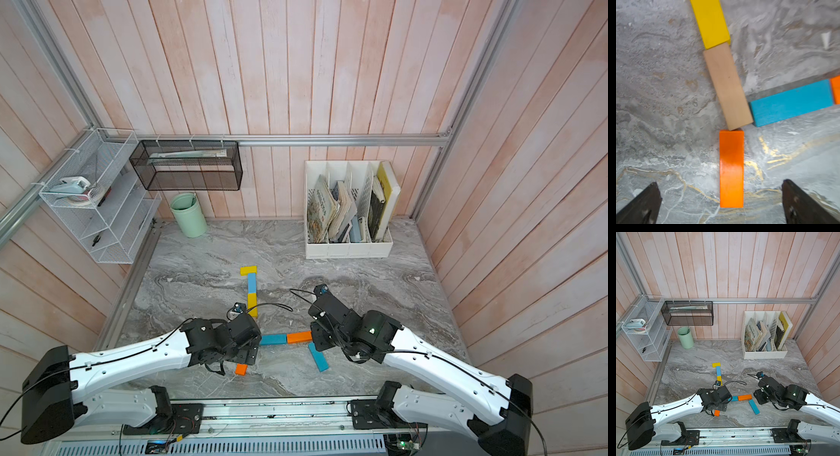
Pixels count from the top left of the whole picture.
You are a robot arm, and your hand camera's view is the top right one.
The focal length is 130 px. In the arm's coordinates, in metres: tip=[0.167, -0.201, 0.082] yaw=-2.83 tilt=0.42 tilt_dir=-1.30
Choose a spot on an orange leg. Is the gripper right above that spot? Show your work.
Orange leg: pixel (731, 168)
Spot straight below the gripper: (720, 158)
Offset right in the picture: about 0.013 m
Offset up in the picture: about -0.012 m
Picture right, in the arm's axes = (cos(yaw), sin(yaw)) = (cos(-2.83), sin(-2.83)) = (-0.952, -0.307)
Picture up, in the arm's axes = (-sin(yaw), cos(yaw)) = (0.307, -0.952)
Move = offset right * picture right + offset up * picture up = 0.013 * (-0.952, -0.307) + (-0.012) * (0.307, -0.952) = (-0.016, 0.007) m
Target = tip + move = (0.167, -0.201) + (-0.016, 0.007) = (0.151, -0.194) m
Length of the move = sqrt((-0.016)^2 + 0.007^2) = 0.017 m
Lined up (within 0.02 m)? 0.017 < 0.02, so yes
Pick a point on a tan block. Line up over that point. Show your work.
Tan block: pixel (727, 85)
Spot straight below the gripper: (720, 158)
Offset right in the picture: about 0.007 m
Offset up in the picture: about 0.078 m
Picture right, in the arm's axes = (cos(yaw), sin(yaw)) = (cos(-2.83), sin(-2.83)) = (-0.952, -0.307)
Picture up, in the arm's axes = (-sin(yaw), cos(yaw)) = (0.307, -0.952)
Move = offset right * picture right + offset up * picture up = 0.007 * (-0.952, -0.307) + 0.078 * (0.307, -0.952) = (0.017, -0.076) m
Target = tip + move = (0.167, -0.201) + (0.017, -0.076) = (0.184, -0.277) m
Length of the move = sqrt(0.017^2 + (-0.076)^2) = 0.078 m
Lined up before the move (within 0.02 m)? 0.078 >= 0.02, so no
